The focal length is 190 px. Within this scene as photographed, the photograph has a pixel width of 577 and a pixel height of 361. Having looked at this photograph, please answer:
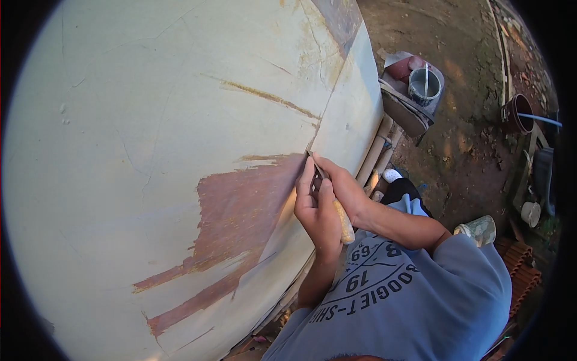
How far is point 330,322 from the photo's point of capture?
210mm

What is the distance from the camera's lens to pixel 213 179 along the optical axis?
170mm

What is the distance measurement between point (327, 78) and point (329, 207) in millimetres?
192

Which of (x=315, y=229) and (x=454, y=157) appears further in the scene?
(x=454, y=157)

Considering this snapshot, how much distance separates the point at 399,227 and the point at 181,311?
416 mm

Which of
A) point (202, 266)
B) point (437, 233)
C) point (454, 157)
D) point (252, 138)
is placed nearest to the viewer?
point (252, 138)

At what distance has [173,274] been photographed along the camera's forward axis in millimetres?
173

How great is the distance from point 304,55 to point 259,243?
13.03 inches

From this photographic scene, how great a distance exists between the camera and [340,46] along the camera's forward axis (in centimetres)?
22.8

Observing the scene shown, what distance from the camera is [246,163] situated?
20.0 centimetres

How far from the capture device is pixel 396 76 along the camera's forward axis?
2.941ft

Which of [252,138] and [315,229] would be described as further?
[315,229]

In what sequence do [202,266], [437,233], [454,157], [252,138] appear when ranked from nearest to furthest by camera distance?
1. [252,138]
2. [202,266]
3. [437,233]
4. [454,157]

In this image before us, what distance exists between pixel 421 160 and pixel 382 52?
1.05m

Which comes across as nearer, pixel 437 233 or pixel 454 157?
pixel 437 233

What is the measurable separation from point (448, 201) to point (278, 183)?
66.26 inches

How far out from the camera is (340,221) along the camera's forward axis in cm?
27.0

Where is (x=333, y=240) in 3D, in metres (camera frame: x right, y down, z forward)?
(0.070, 0.097, 0.259)

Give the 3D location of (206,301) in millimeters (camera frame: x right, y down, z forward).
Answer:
(-166, 258, 286)

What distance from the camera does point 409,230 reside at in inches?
10.71

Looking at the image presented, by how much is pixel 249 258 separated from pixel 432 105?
1.23 m

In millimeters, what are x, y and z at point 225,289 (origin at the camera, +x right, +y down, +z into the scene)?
(-133, 245, 329)

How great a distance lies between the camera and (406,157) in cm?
133.3
